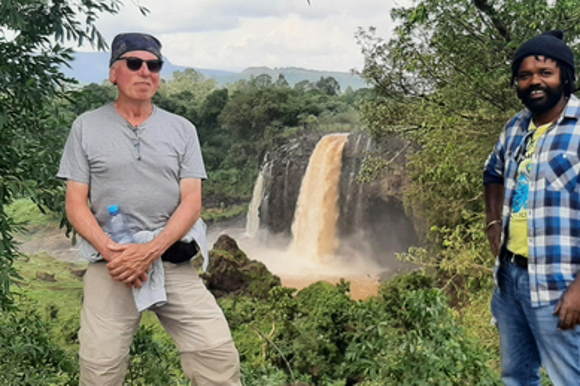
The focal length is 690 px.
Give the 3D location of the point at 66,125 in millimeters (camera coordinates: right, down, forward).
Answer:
(-1641, -504, 5163)

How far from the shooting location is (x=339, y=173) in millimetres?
21815

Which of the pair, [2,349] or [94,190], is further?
[2,349]

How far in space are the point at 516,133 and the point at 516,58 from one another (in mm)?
363

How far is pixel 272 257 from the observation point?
23.4 metres

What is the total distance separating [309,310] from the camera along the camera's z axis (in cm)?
816

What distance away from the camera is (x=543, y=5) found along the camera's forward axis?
8.83 metres

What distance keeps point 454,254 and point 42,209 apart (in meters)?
7.20

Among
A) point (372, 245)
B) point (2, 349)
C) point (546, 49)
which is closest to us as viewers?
point (546, 49)

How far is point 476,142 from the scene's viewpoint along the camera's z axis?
419 inches

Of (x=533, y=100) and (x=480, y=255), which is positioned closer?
(x=533, y=100)

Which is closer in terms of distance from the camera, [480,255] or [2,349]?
[2,349]

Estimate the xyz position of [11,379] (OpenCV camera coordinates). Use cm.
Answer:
(-219, 145, 572)

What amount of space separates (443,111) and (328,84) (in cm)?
2856

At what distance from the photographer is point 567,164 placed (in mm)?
2663

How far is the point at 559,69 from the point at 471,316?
23.2ft

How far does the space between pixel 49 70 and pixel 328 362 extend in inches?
152

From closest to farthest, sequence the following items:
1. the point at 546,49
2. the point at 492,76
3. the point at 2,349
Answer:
the point at 546,49 < the point at 2,349 < the point at 492,76

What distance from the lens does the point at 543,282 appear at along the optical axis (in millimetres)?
2694

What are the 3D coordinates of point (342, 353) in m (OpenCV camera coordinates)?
(0.54, 1.62, 7.13)

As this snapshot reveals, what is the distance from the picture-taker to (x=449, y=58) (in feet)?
33.9

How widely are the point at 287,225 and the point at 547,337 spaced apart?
21578mm

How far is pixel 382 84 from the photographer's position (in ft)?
38.0
